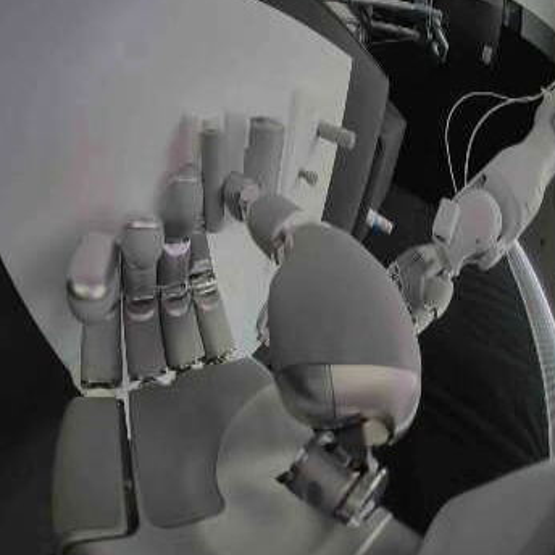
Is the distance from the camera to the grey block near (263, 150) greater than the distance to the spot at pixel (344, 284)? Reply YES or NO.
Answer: YES
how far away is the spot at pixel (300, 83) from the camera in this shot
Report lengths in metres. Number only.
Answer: 0.177
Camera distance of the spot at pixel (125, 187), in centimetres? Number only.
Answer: 9.2
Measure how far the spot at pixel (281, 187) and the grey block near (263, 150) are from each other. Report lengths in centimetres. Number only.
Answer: 8.4
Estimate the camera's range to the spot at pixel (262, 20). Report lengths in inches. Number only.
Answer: 4.4
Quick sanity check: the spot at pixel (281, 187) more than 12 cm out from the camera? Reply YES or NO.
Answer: YES
